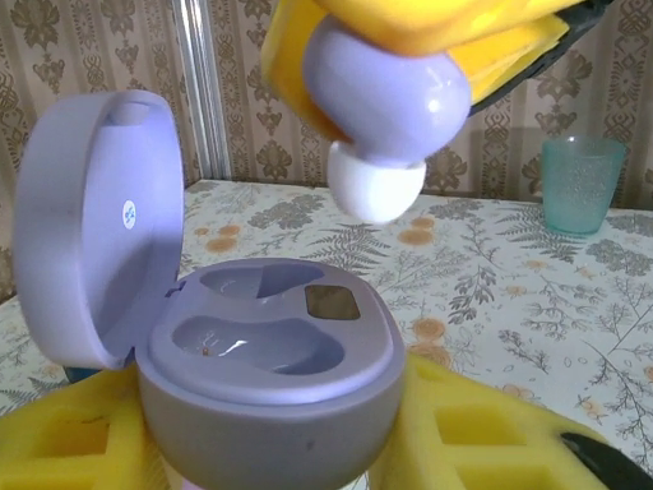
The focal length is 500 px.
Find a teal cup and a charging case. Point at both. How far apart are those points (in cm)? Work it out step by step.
Teal cup: pixel (583, 184), depth ≈ 52.3 cm
Charging case: pixel (268, 383), depth ≈ 5.7 cm
Difference across the image ≈ 33.9 cm
Depth difference = 52.3 - 5.7 = 46.6 cm
Total distance = √(difference across the image² + depth difference²) = √(33.9² + 46.6²) = 57.6 cm
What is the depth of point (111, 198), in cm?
8.0
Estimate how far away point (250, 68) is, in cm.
82.3
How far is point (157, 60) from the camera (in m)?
0.78
